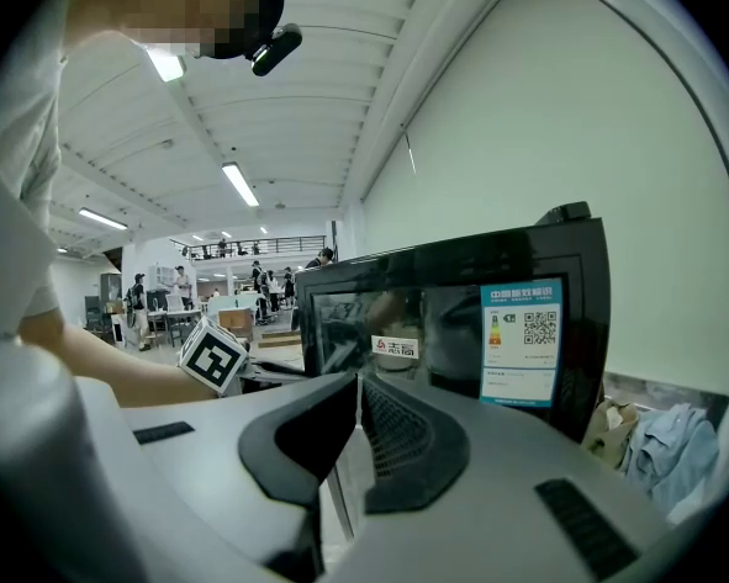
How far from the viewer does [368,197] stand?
275.4 centimetres

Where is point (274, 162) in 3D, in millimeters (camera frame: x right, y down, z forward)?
(-1268, -1812, 2131)

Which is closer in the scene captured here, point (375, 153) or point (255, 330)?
point (375, 153)

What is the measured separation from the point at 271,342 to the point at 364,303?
3.65 metres

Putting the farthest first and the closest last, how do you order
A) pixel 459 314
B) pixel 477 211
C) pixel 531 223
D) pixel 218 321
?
pixel 218 321, pixel 477 211, pixel 531 223, pixel 459 314

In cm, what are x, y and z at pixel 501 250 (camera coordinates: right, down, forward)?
(11.4, -3.3, 13.2)

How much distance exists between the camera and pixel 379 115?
1.40 m

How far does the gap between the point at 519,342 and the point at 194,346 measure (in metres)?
0.34

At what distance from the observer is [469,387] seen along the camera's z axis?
15.7 centimetres

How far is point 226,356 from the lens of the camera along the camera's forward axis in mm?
198

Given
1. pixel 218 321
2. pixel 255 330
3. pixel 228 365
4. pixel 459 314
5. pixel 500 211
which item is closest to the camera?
pixel 459 314

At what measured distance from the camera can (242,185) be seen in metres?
2.05

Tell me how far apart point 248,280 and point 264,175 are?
2.95 metres

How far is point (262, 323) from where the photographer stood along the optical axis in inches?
165.12

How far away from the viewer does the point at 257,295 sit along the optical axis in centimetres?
400.5

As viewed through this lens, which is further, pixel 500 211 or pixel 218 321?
pixel 218 321

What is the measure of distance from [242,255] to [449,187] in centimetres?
488.8

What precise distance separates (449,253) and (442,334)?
78mm

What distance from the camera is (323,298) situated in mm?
271

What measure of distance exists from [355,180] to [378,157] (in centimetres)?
63.3

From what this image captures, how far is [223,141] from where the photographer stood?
4.928ft

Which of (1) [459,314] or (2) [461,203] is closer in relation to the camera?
(1) [459,314]

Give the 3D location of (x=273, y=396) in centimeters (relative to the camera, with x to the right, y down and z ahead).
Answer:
(-3.9, 4.5, 7.0)
